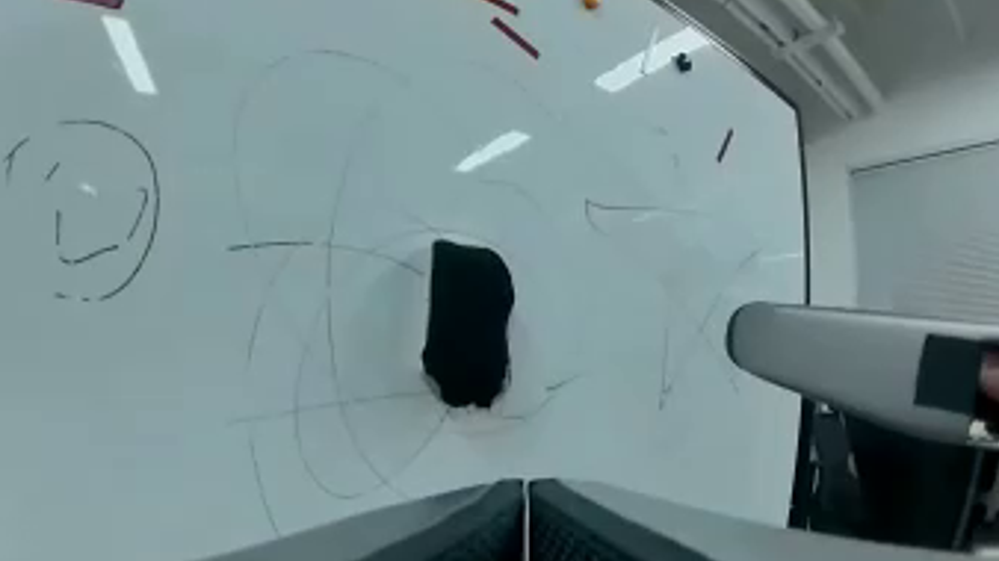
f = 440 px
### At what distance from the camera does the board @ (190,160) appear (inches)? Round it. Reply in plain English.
Looks like 11 inches.

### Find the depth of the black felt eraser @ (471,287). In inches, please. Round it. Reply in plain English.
Maybe 14 inches.

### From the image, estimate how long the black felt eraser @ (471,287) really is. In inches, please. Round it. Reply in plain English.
I make the black felt eraser @ (471,287) about 5 inches.

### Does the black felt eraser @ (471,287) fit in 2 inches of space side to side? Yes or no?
no

